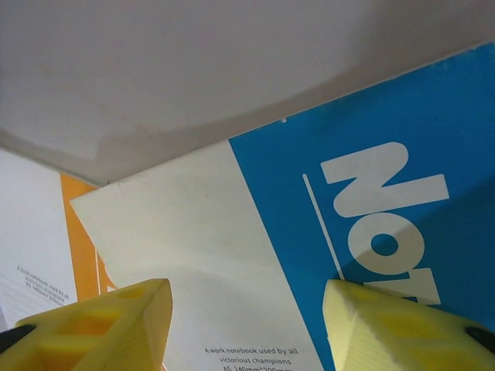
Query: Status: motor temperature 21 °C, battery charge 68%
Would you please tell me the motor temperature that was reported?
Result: 21 °C
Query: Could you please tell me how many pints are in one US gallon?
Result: 8 pints
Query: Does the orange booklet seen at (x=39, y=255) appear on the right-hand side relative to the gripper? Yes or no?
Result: no
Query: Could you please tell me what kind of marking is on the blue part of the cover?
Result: Large white lettering and a thin white line
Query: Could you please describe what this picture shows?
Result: A close-up from above shows a notebook with a blue and white cover beside another with orange and white on it, next to a plain pale surface, with two yellow gripper fingertips at the bottom edge.
